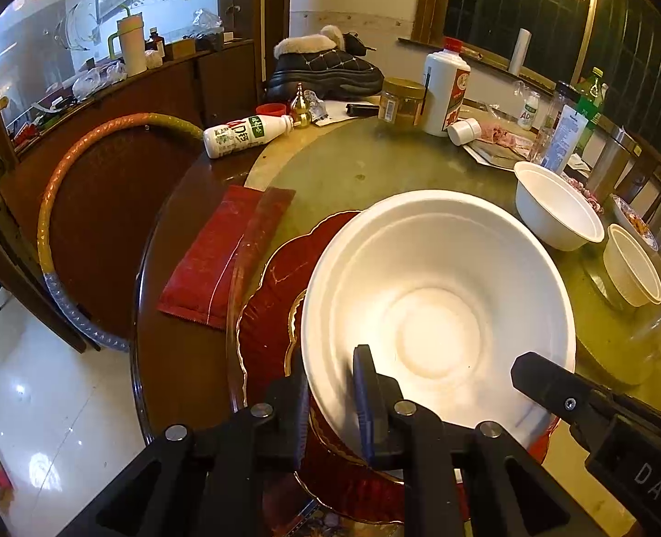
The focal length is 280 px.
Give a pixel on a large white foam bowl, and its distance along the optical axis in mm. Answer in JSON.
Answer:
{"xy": [437, 311], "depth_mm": 150}

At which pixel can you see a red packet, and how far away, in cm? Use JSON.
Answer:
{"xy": [221, 251], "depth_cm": 25.7}

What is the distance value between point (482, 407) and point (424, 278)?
0.078m

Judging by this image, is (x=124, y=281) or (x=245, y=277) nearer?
(x=245, y=277)

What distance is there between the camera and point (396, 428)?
0.070 meters

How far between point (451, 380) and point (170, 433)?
0.134m

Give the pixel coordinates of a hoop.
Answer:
[70,201]

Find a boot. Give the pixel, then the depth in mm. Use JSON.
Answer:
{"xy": [327, 67], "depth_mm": 480}

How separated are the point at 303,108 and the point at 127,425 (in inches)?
44.84

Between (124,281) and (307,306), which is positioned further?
(124,281)

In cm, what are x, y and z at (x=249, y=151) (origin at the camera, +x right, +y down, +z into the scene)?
(-12.7, -18.5, 40.9)

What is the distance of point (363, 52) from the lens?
0.494 meters

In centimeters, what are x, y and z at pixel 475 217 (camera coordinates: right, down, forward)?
(7.4, -2.7, 13.1)

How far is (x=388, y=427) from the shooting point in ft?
0.232

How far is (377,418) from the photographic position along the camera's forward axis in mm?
73

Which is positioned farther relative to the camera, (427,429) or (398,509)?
(398,509)

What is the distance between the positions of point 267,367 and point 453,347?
0.328 feet

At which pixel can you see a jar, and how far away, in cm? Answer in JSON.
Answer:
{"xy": [400, 102], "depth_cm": 38.6}

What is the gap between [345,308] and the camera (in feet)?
0.417

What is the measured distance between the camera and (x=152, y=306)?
232 millimetres

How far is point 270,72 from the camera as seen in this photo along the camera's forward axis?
130.0 centimetres

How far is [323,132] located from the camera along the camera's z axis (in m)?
0.465
